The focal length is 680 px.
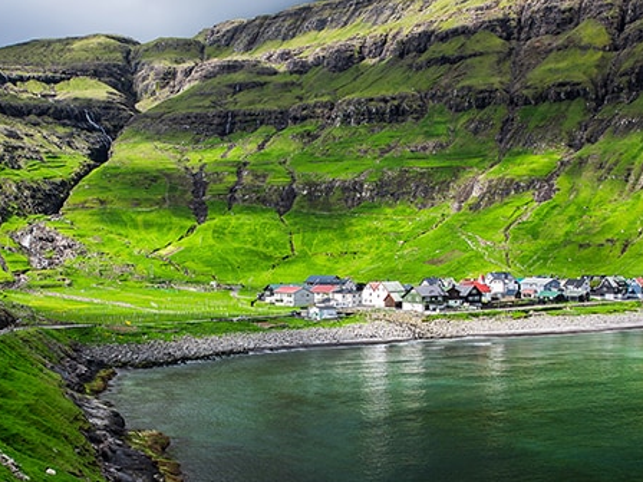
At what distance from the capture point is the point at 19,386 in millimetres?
52407

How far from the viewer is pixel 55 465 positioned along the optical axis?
3629cm

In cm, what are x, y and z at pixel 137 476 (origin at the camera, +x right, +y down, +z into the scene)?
(-1318, 1681, 4542)

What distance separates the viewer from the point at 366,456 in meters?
58.7

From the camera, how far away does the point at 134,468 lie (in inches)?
1889

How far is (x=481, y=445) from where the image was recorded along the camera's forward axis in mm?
62260

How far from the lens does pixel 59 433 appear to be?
4513 centimetres

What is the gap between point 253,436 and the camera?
218ft

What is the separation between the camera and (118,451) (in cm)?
5061

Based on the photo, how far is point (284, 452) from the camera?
199ft

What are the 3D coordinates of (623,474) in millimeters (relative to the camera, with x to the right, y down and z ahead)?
(23581, 18545, 53973)
